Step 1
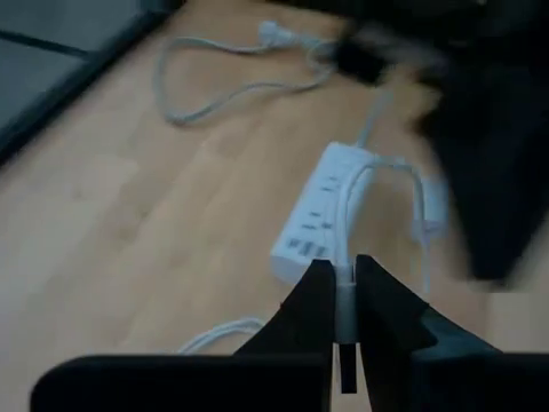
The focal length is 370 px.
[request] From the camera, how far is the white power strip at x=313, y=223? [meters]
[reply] 0.296
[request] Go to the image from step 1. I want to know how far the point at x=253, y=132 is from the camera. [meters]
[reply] 0.417
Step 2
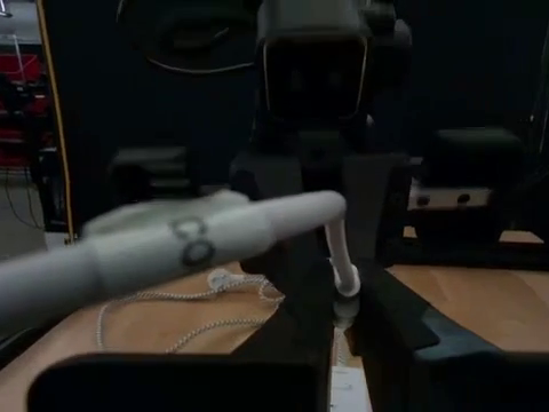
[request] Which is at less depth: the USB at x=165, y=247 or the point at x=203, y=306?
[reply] USB at x=165, y=247
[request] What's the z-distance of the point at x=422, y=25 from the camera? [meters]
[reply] 1.169
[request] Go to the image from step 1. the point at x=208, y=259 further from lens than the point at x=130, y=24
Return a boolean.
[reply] false
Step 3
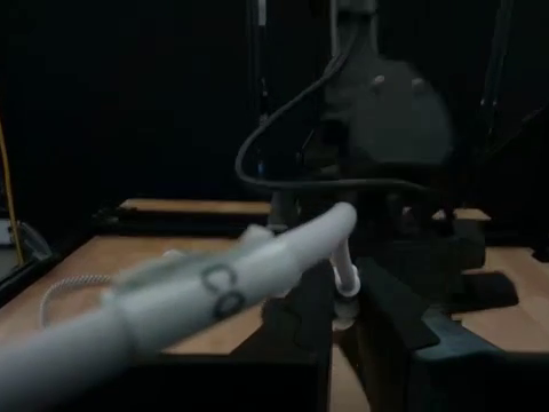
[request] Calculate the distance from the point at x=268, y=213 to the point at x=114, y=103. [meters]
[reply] 0.721
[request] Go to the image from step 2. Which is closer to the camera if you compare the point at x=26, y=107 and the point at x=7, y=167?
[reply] point at x=26, y=107
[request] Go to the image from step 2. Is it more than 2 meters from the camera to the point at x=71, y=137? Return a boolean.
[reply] false
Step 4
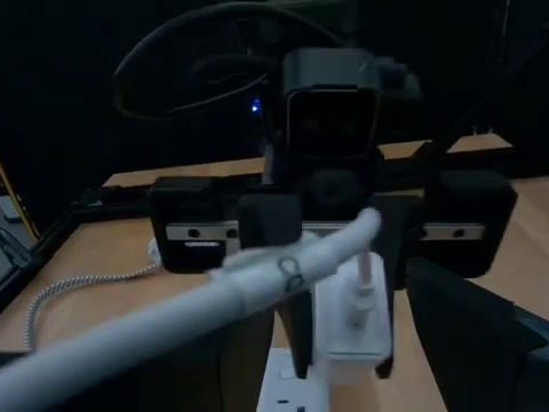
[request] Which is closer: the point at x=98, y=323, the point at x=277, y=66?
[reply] point at x=277, y=66
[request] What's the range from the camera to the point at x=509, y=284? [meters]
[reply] 0.360
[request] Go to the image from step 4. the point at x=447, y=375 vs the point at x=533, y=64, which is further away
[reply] point at x=533, y=64
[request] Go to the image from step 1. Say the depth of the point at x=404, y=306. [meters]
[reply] 0.072
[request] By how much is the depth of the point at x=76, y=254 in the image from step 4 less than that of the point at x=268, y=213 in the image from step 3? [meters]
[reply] 0.177
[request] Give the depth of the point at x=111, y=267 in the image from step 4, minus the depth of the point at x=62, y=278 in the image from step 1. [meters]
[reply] 0.155
